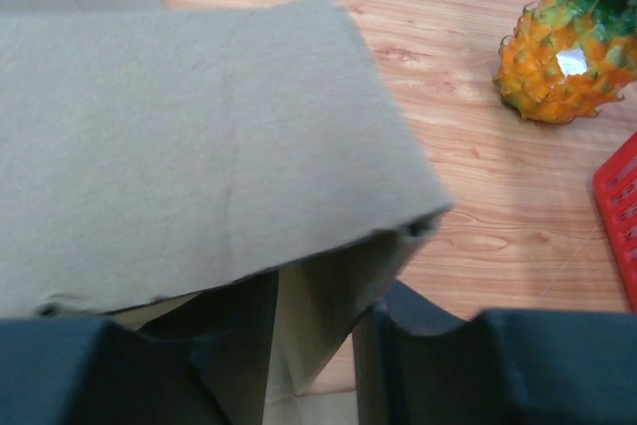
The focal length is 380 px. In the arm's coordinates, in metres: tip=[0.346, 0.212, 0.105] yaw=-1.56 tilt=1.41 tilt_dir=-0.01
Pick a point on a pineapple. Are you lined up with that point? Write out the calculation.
Pineapple: at (572, 60)
Spot straight below the gripper: (296, 256)
Offset right in the picture ≈ 0.201 m
Offset up in the picture ≈ 0.174 m
Picture right, in the arm's axes = (cos(yaw), sin(yaw)) = (cos(-1.56), sin(-1.56)) = (0.011, -1.000)
Picture up, in the arm's axes = (-sin(yaw), cos(yaw)) = (1.000, 0.011)
Move = offset right × picture right + offset up × picture up = 0.201 × (0.011, -1.000) + 0.174 × (1.000, 0.011) = (0.176, -0.199) m
New position = tip + move = (0.346, 0.212) + (0.176, -0.199) = (0.522, 0.013) m
Distance to move = √(0.176² + (-0.199)²) = 0.266 m
Lined up (within 0.02 m)? 0.266 ≥ 0.02, so no
